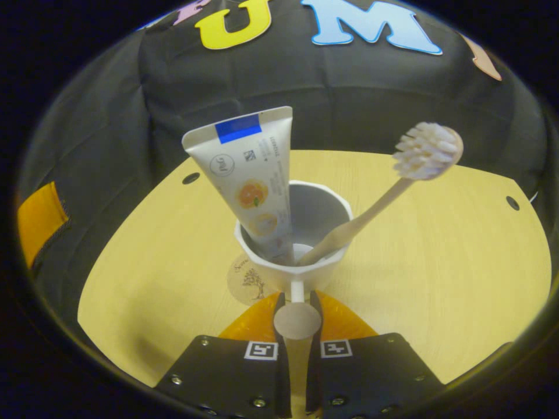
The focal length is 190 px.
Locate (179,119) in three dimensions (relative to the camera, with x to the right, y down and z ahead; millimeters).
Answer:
(-428, -426, 614)

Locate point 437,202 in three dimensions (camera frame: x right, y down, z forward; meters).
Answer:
(0.282, -0.018, 0.247)

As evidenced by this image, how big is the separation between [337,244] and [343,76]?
0.513 metres

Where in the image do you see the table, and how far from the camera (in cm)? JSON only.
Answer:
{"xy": [447, 262], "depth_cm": 17.0}

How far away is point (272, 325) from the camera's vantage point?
83mm

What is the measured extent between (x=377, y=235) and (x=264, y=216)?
0.203m

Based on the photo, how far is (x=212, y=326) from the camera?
0.598 feet

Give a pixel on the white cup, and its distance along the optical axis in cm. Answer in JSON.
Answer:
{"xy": [300, 249], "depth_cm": 19.1}

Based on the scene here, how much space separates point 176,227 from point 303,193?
11.67 inches

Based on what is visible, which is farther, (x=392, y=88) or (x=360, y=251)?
(x=392, y=88)

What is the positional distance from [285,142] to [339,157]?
0.363 metres

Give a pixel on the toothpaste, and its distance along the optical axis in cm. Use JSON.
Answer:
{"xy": [252, 180], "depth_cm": 8.3}

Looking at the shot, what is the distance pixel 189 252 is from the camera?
279 mm

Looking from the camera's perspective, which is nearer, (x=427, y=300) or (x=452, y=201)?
(x=427, y=300)

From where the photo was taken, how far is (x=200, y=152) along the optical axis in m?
0.067

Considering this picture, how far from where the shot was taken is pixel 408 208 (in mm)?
256

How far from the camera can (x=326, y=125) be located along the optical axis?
0.482 m

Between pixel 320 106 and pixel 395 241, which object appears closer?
pixel 395 241

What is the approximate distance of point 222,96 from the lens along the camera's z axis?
20.36 inches

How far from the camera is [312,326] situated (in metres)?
0.078

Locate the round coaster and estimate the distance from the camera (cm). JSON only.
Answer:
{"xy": [246, 282], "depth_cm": 22.2}
